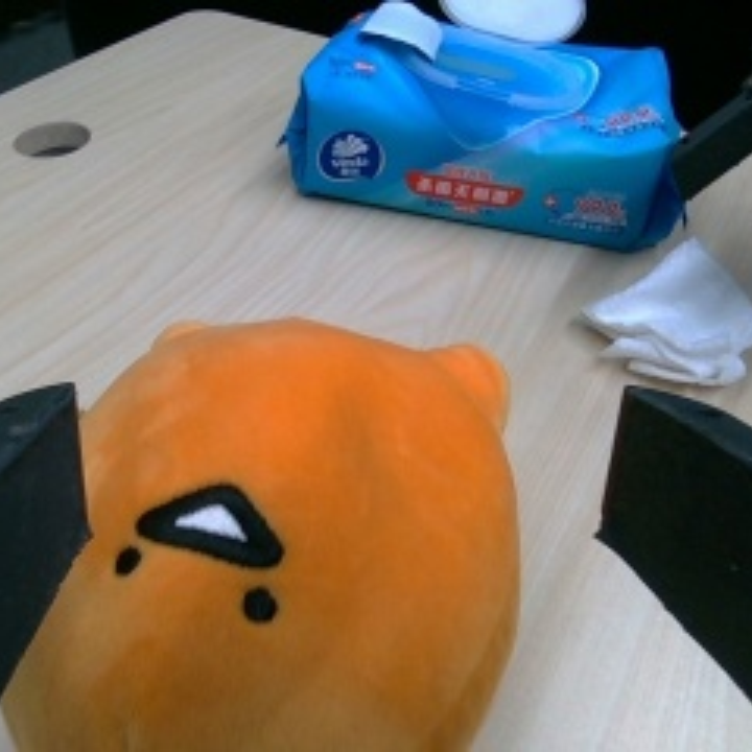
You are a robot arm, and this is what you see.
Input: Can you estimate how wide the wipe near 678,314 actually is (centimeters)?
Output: Something like 5.8 centimeters.
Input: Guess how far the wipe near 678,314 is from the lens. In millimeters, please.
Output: I'd say 290 millimeters.
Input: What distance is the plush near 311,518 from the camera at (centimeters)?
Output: Its depth is about 12.9 centimeters.
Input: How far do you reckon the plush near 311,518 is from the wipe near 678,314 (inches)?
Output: Best guess: 9.3 inches.
